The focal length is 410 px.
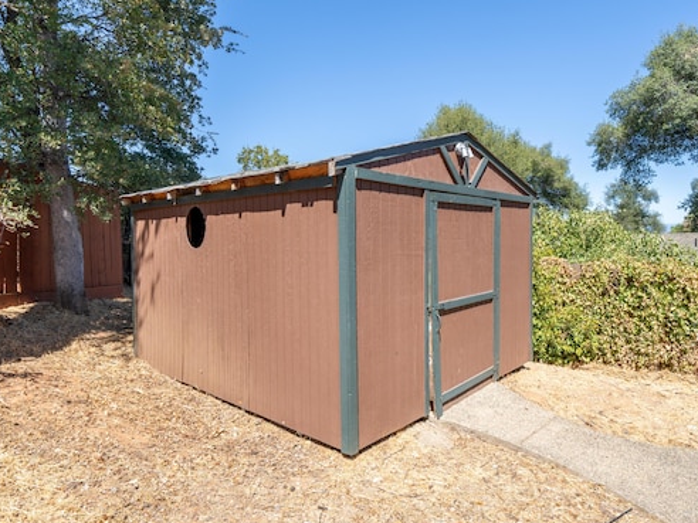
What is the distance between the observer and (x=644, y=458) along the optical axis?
11.3 feet

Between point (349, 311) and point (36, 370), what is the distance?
4.00 m

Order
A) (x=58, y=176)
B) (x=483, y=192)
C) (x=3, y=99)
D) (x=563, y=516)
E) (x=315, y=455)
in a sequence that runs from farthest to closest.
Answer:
(x=58, y=176) → (x=3, y=99) → (x=483, y=192) → (x=315, y=455) → (x=563, y=516)

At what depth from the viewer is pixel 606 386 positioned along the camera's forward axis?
5.12 m

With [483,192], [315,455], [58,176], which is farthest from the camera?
[58,176]

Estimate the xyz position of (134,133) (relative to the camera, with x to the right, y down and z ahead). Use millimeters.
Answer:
(-3668, -2213, 7327)

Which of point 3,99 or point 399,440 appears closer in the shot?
point 399,440

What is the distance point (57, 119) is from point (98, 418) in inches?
186

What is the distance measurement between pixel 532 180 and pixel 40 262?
21.6m

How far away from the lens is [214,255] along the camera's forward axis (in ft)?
14.9

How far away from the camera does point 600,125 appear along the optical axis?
20786 mm

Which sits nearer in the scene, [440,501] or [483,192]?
[440,501]

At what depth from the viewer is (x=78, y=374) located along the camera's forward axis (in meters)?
5.05

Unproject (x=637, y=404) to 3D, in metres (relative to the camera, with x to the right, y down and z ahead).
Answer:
(3.33, 1.64, 4.57)

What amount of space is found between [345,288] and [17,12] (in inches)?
267

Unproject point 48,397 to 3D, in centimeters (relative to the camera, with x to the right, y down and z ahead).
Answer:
(-286, 130, 425)

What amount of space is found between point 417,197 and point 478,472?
2393mm

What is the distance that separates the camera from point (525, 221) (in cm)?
578

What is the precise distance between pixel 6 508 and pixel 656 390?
636 cm

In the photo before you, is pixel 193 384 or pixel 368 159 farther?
pixel 193 384

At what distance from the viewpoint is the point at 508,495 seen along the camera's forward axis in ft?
9.63

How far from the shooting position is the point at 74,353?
5.83 meters

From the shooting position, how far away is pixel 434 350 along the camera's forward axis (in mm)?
4101
